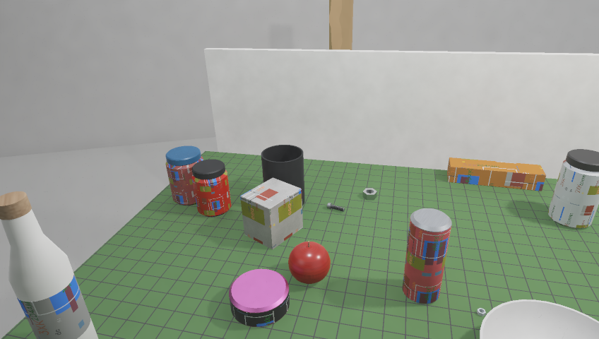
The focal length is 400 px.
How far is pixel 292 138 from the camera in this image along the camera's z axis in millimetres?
1102

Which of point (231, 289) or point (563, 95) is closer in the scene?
point (231, 289)

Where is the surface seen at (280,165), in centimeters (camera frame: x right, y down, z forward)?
(-3.6, -0.7, 75.0)

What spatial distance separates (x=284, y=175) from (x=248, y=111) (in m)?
0.394

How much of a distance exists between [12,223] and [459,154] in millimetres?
923

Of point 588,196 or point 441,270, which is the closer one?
point 441,270

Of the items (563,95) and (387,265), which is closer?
(387,265)

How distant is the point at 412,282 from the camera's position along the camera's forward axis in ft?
1.840

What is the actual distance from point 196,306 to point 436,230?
35.5 cm

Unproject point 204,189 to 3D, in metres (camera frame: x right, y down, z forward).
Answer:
(-0.180, 0.038, 0.756)

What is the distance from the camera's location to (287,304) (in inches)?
22.14

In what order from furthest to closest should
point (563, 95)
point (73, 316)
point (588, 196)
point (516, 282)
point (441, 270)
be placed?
point (563, 95) > point (588, 196) > point (516, 282) > point (441, 270) > point (73, 316)

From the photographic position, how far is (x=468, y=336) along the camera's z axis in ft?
1.710

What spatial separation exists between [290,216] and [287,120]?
431 millimetres

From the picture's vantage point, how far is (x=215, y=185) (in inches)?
29.77

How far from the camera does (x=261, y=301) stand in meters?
0.540

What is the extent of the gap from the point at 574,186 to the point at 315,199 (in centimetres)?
46.6

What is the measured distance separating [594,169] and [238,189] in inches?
26.14

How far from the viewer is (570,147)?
0.935 m

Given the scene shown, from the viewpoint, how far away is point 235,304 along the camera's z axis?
1.772 feet

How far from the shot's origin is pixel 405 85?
96.3 centimetres

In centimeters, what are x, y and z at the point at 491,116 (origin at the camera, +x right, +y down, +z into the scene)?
(45.4, -12.6, 94.6)

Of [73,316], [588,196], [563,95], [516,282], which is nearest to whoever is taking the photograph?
[73,316]
